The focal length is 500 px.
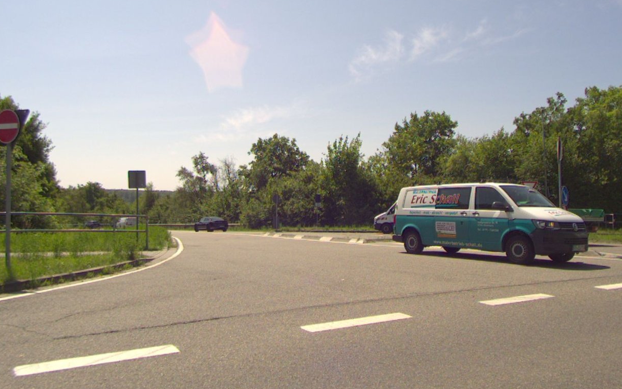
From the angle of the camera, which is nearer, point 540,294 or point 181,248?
point 540,294

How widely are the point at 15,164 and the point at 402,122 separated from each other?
33870 mm

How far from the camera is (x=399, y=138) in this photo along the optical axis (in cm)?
4478

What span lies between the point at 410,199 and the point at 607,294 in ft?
24.1

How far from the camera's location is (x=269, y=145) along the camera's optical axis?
181ft

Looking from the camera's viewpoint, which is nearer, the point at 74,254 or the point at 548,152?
the point at 74,254

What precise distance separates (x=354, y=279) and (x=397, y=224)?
6851mm

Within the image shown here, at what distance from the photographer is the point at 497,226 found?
1238 cm

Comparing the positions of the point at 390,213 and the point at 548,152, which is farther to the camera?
the point at 548,152

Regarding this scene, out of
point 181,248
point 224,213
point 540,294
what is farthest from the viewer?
point 224,213

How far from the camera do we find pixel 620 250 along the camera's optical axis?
1527 cm

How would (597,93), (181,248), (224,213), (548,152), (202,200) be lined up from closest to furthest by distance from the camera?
(181,248), (548,152), (597,93), (224,213), (202,200)

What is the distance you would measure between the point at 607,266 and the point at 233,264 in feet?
26.4

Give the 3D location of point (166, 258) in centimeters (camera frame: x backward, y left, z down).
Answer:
(-1214, 353, 149)

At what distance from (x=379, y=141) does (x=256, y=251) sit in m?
32.8

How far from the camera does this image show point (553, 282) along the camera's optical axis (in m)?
8.71

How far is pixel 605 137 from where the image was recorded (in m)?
36.1

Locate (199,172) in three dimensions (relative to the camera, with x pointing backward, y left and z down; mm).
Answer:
(-70581, 15781, -2991)

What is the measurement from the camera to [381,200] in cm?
3928

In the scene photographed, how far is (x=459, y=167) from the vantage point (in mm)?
39695

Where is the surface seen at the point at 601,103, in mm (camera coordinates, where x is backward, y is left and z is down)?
(-41649, -23221, -6968)

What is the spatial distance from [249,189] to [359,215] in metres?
16.7

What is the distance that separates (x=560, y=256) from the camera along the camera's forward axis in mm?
12942
